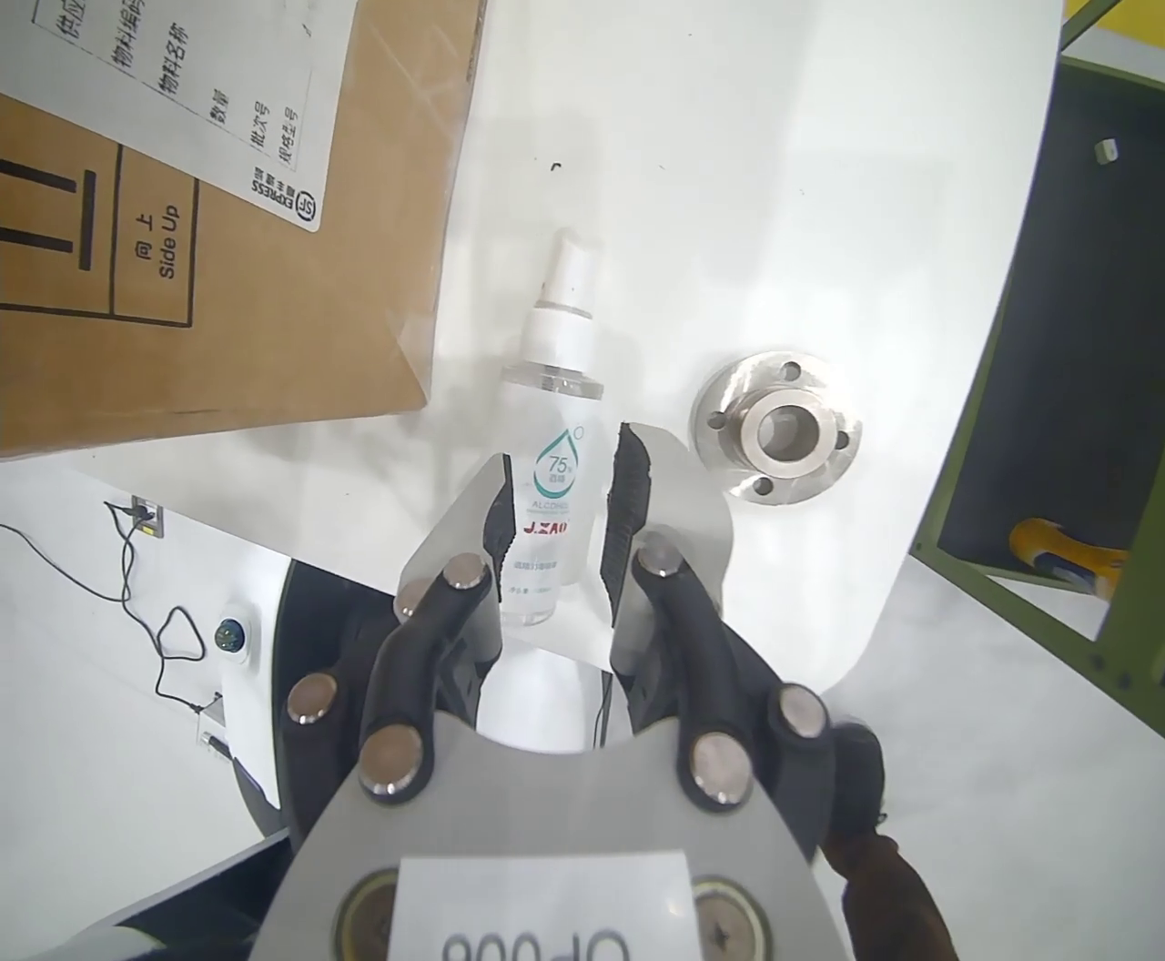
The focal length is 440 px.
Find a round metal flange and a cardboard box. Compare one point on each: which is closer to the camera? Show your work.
Round metal flange: at (774, 425), depth ≈ 15.4 cm
Cardboard box: at (248, 318), depth ≈ 10.6 cm
Compare the depths: 10.6 < 15.4
Closer to the camera: cardboard box
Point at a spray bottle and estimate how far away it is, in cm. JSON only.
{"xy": [548, 395], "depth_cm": 14.7}
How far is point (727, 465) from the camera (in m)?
0.17
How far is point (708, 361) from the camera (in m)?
0.17
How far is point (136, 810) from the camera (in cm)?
130.2
